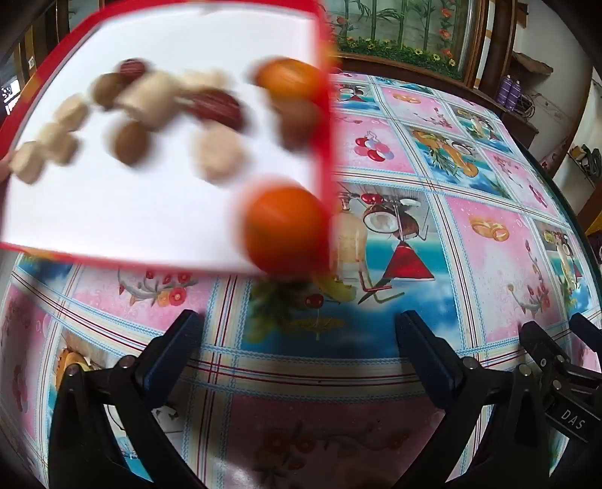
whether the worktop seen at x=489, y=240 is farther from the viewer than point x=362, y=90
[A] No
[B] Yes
[A] No
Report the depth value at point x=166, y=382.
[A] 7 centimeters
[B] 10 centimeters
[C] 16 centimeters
[A] 7 centimeters
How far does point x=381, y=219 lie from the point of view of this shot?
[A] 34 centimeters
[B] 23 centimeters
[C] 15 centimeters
[C] 15 centimeters
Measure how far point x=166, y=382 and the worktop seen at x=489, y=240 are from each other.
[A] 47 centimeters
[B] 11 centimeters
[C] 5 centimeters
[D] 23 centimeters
[D] 23 centimeters
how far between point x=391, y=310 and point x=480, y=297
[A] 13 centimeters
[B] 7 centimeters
[B] 7 centimeters
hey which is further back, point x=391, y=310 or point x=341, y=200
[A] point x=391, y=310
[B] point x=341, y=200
[B] point x=341, y=200
